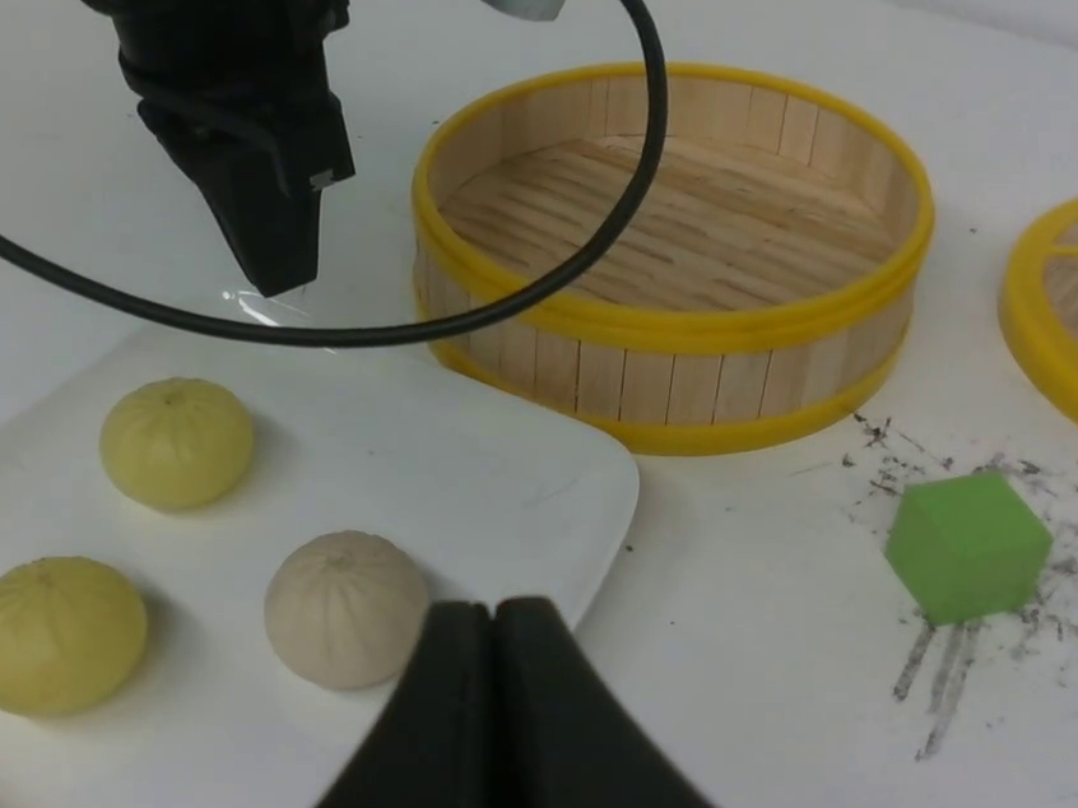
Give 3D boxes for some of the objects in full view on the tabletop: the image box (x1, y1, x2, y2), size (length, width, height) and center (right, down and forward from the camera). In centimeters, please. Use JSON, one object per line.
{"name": "green block", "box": [886, 473, 1053, 626], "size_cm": [3.7, 3.3, 3.4], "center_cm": [13.9, 5.1, 39.9]}

